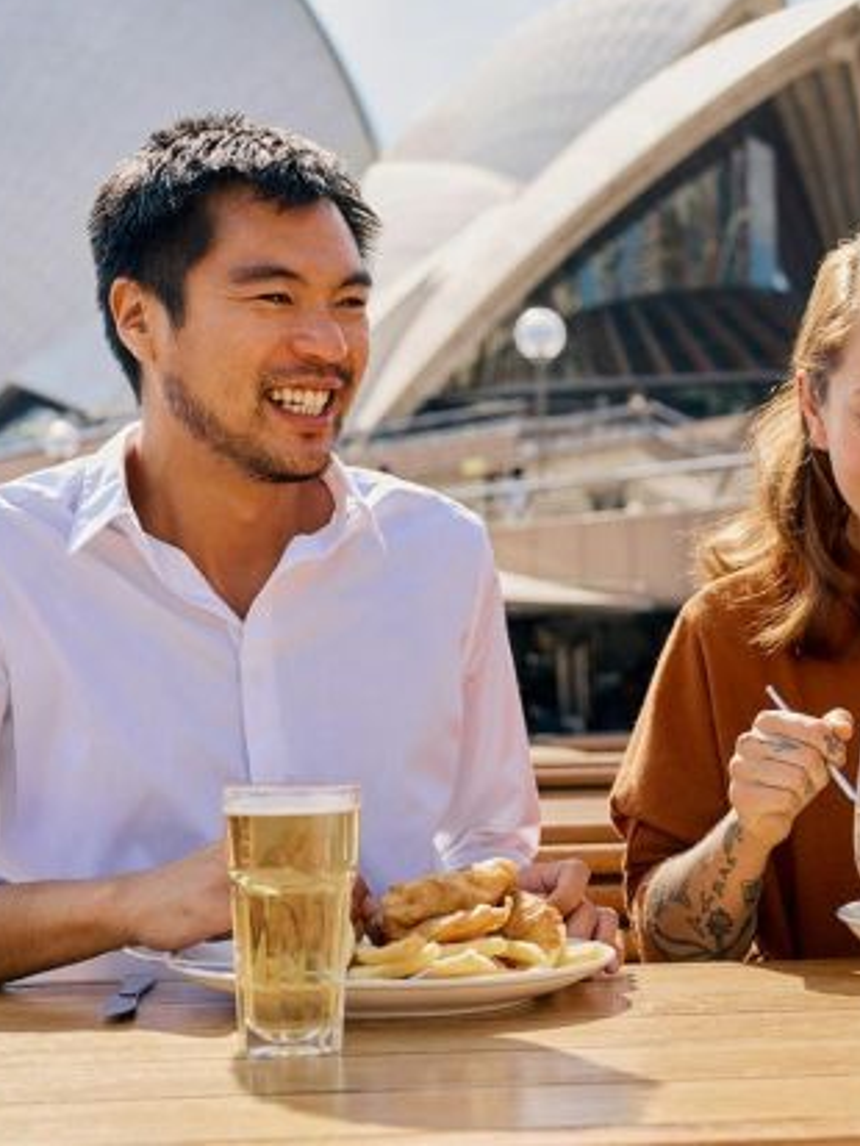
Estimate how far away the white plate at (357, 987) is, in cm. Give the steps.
Opposite edges: (135, 972), (609, 965)
Real size ≈ 36.7 cm
Size in pixels = √((609 - 135)² + (972 - 965)²) = 474 px
Focal length ≈ 2240 px
Depth = focal length · real size / size in pixels = 2240 · 36.7 / 474 = 173.4 cm
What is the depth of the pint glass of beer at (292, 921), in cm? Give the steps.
Opposite edges: (292, 786), (292, 1058)
Real size ≈ 18.9 cm
Size in pixels = 1058 - 786 = 272 px
Depth = focal length · real size / size in pixels = 2240 · 18.9 / 272 = 155.6 cm
